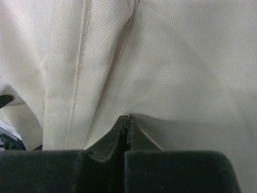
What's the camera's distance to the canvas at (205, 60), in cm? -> 11.1 cm
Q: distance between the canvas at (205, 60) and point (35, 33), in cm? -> 14.2 cm
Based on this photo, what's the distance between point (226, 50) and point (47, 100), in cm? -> 13.6 cm
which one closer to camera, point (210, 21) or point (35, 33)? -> point (210, 21)
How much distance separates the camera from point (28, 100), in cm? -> 18.7 cm
